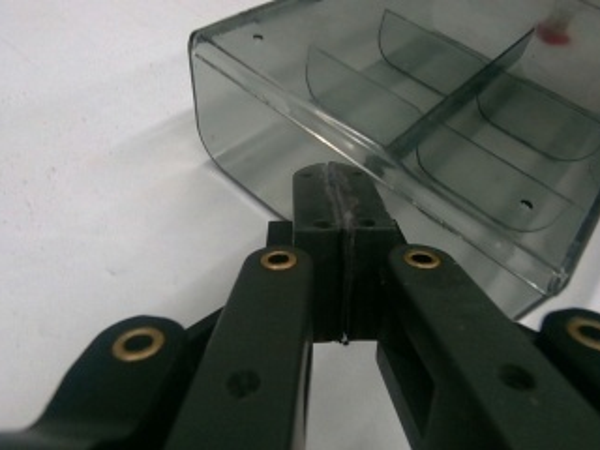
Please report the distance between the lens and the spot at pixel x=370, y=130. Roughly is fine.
~186 mm.

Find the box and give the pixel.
x=471, y=104

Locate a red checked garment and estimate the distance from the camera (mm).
No red checked garment in this image.

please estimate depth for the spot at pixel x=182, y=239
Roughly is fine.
~138 mm.

